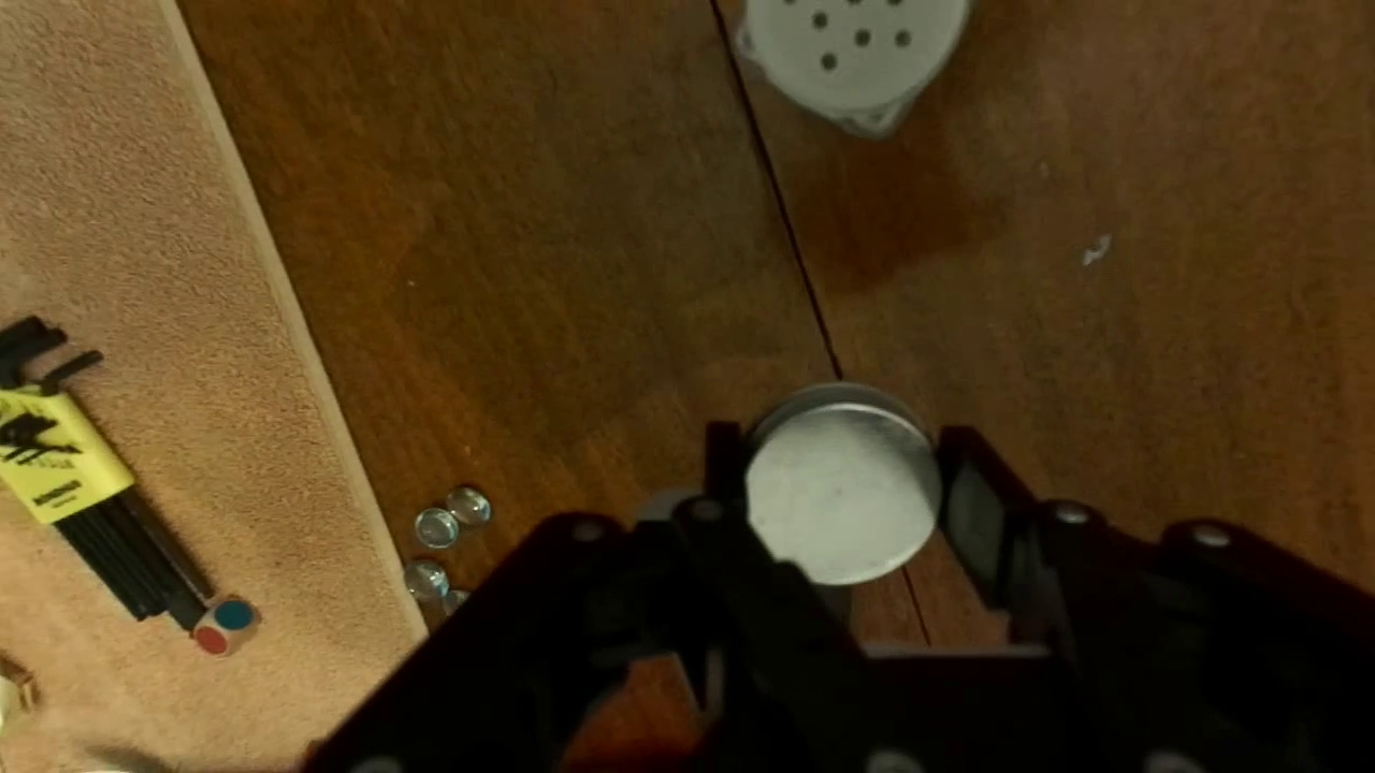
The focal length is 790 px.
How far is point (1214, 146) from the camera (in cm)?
23.5
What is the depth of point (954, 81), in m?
0.240
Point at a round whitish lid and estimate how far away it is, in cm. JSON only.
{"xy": [847, 52], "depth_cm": 14.5}
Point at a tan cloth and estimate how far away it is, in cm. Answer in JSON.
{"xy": [141, 264], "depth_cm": 31.4}
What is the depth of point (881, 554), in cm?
16.8
